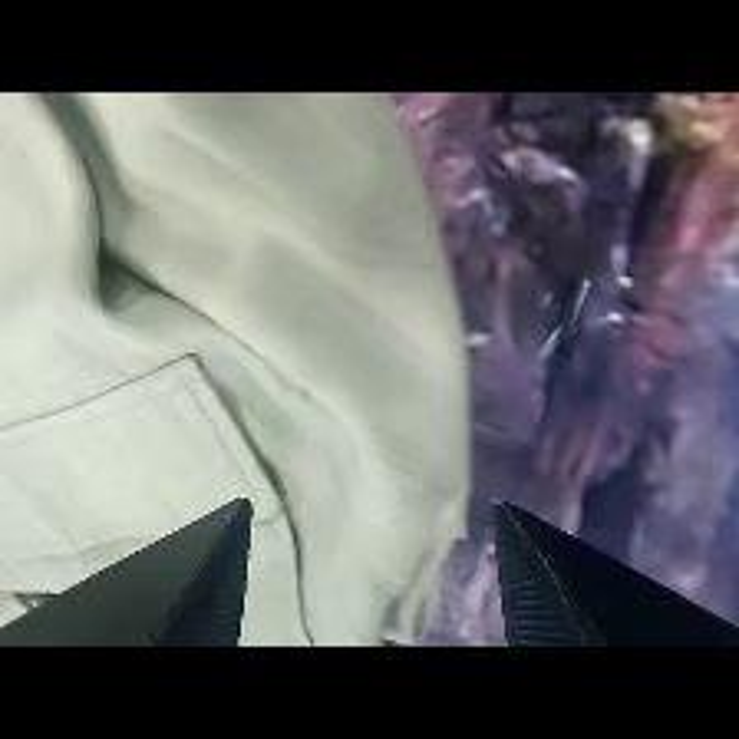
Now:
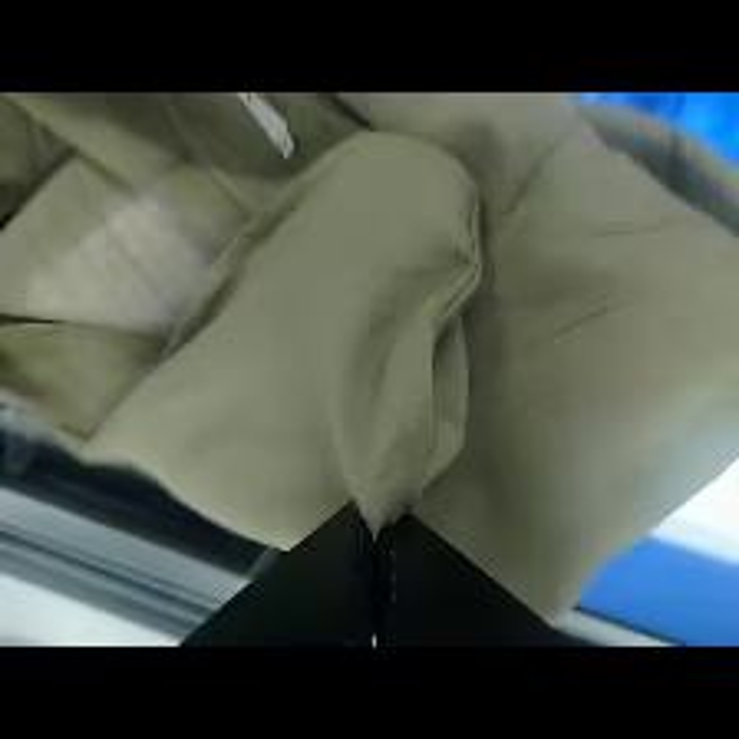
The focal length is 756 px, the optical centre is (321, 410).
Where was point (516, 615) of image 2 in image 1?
on the gripper
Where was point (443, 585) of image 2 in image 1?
on the gripper
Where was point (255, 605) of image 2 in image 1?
on the gripper
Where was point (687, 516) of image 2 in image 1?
out of view
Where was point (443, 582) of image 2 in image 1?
on the gripper
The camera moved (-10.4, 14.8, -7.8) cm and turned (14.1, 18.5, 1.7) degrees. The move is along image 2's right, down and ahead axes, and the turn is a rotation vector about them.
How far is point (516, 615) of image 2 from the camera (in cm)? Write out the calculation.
Same point in image 1: it moves with the camera, so can't triangulate
Depth by eye ≈ 13.5 cm
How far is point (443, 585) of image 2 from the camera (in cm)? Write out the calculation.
Same point in image 1: it moves with the camera, so can't triangulate
Depth by eye ≈ 14.4 cm
